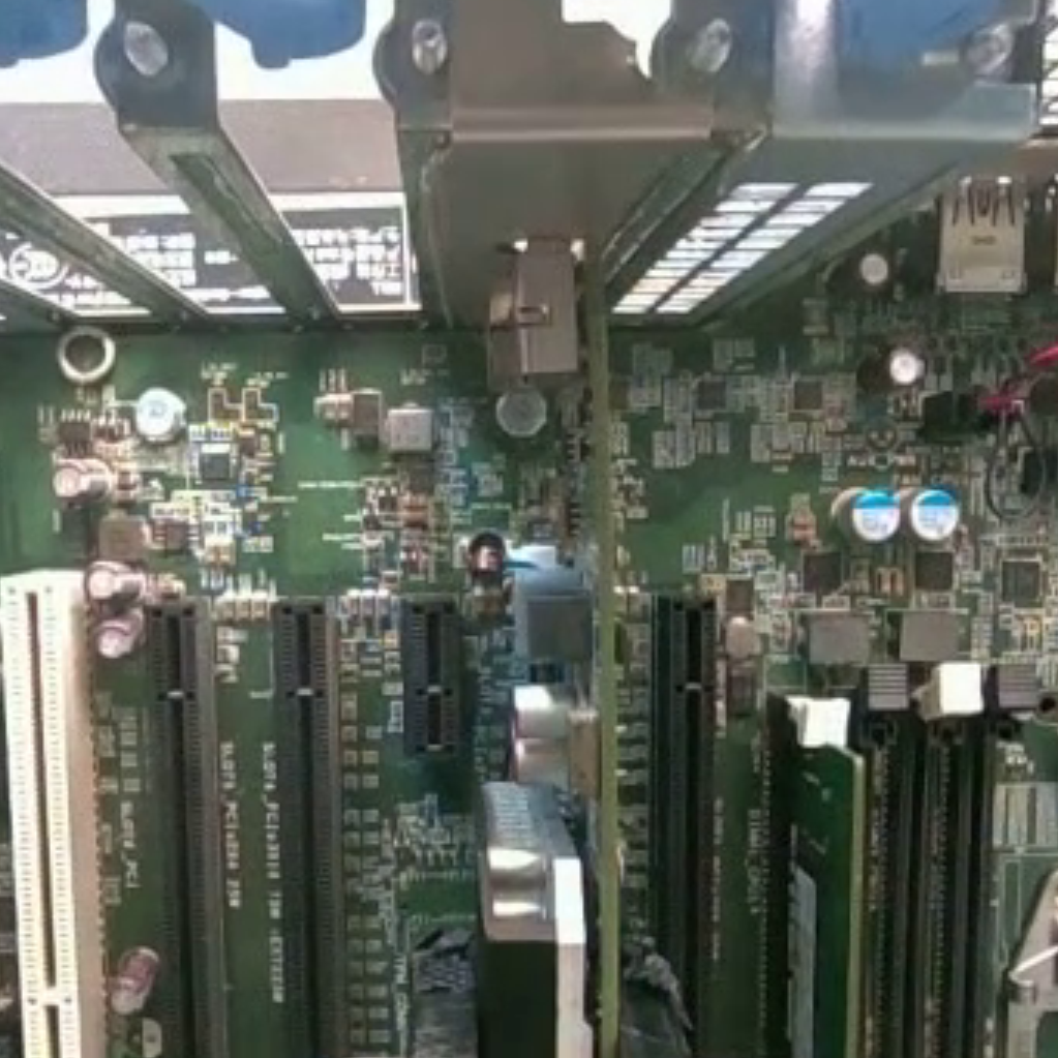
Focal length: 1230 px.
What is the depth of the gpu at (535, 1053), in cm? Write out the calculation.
Real size ≈ 1.3 cm
Opposite edges: (479, 1053), (594, 1053)
Apparent size = 594 - 479 = 115 px
Distance = focal length × real size / apparent size = 1230 × 1.3 / 115 = 13.9 cm
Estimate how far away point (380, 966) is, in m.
0.206
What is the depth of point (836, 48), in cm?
8.7
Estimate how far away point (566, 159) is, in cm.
9.5
